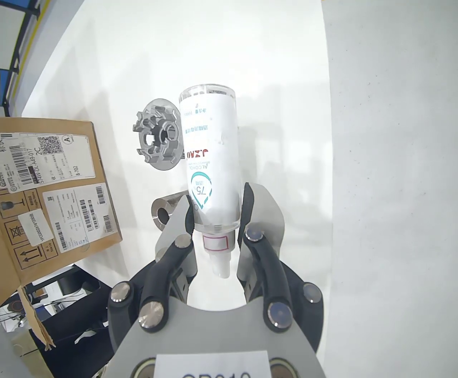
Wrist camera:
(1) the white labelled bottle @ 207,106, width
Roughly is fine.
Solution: 3 cm
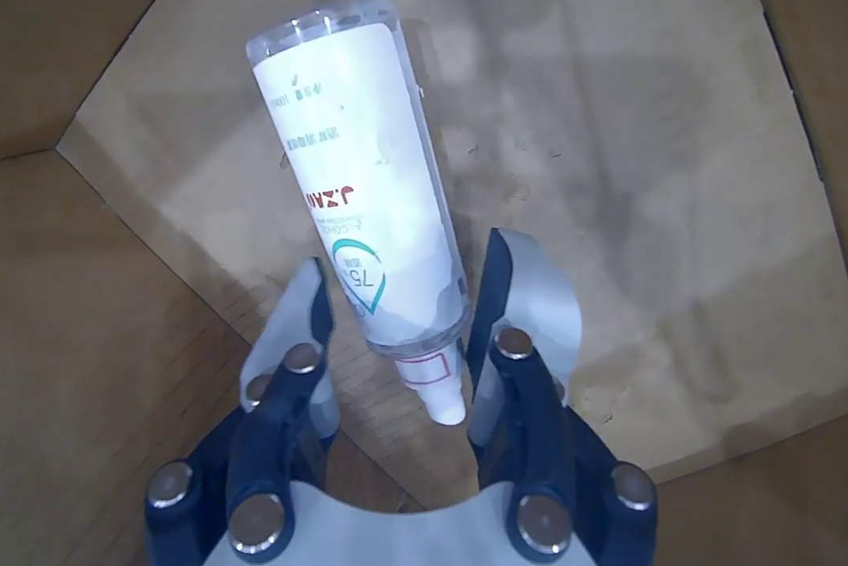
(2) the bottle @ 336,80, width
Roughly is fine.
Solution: 4 cm
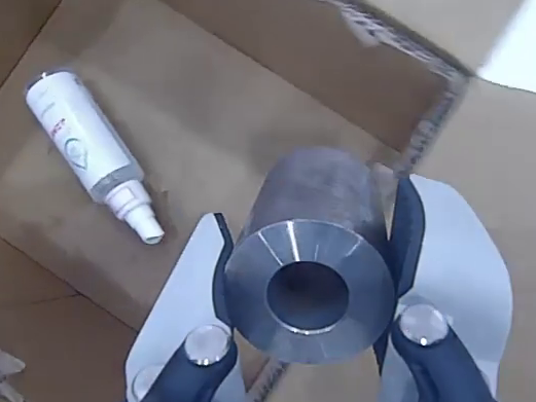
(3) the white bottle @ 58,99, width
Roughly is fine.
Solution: 4 cm
